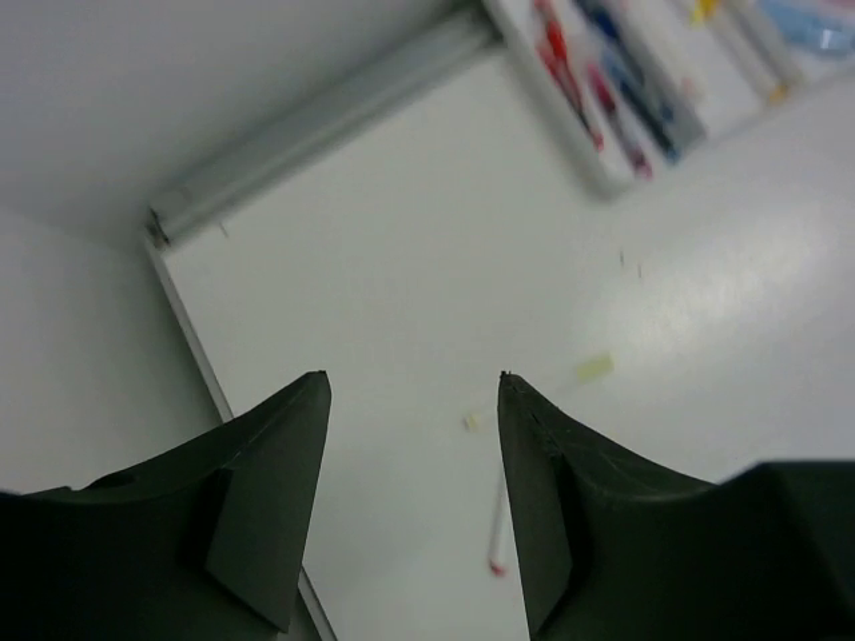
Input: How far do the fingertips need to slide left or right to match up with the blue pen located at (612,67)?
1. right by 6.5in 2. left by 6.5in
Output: 1.
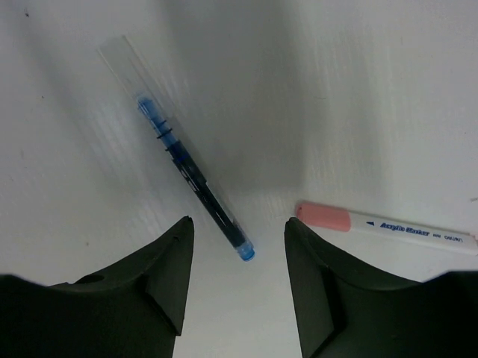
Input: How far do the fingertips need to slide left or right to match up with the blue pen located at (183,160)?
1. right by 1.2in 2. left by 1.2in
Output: 2.
